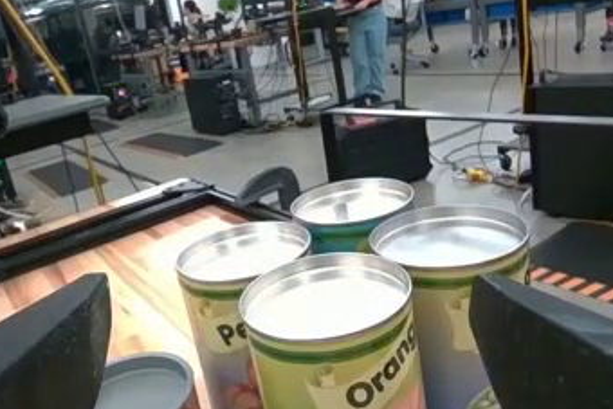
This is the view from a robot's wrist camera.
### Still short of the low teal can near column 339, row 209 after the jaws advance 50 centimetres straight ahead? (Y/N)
N

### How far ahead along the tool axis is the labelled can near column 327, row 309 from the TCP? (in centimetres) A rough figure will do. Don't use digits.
Ten centimetres

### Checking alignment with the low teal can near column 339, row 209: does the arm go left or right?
Right

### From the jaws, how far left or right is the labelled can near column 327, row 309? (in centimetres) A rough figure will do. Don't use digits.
Right: two centimetres

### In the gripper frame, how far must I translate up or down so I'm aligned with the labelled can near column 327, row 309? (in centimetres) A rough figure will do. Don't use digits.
Down: six centimetres

